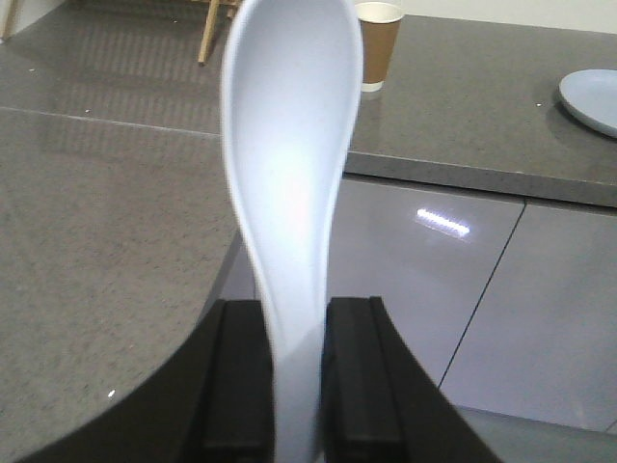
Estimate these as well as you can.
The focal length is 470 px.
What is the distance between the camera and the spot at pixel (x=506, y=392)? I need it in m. roughly 1.115 metres
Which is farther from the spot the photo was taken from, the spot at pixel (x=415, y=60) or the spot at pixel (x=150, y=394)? the spot at pixel (x=415, y=60)
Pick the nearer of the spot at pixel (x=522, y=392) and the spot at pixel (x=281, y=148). the spot at pixel (x=281, y=148)
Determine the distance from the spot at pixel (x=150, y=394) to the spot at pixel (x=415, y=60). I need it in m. roughly 1.011 metres
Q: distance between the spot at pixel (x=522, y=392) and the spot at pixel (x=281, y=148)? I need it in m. roughly 1.194 metres
